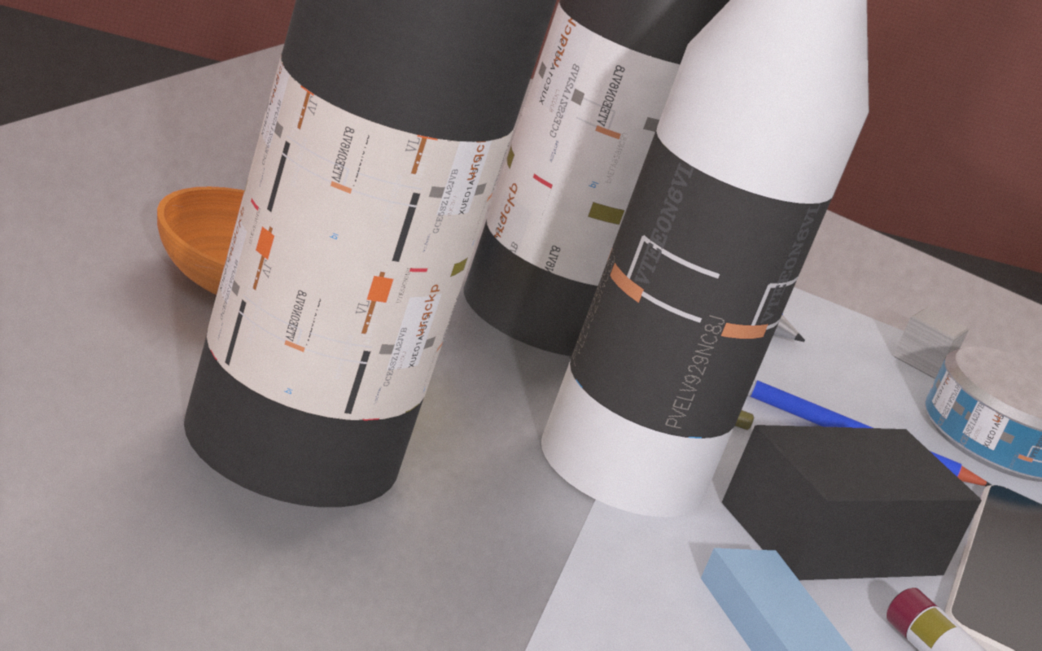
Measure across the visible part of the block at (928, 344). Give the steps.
True span ≈ 3.4 cm
Edges: (916, 368), (944, 315)
Span in the image = √((944 - 916)² + (368 - 315)²) = 60 px
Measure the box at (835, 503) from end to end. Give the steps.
True span ≈ 10.9 cm
Edges: (722, 500), (977, 507)
Span in the image = √((977 - 722)² + (507 - 500)²) = 255 px
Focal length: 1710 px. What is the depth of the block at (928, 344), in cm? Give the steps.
Depth = focal length × true span / span in the image = 1710 × 3.4 / 60 = 96.9 cm
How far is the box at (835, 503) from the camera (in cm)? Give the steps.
Depth = focal length × true span / span in the image = 1710 × 10.9 / 255 = 73.1 cm
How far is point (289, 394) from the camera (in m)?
0.626
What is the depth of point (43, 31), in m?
3.612
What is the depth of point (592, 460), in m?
0.716
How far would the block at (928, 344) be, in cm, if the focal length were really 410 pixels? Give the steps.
Depth = focal length × true span / span in the image = 410 × 3.4 / 60 = 23.2 cm
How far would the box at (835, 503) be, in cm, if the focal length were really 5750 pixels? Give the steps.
Depth = focal length × true span / span in the image = 5750 × 10.9 / 255 = 245.8 cm
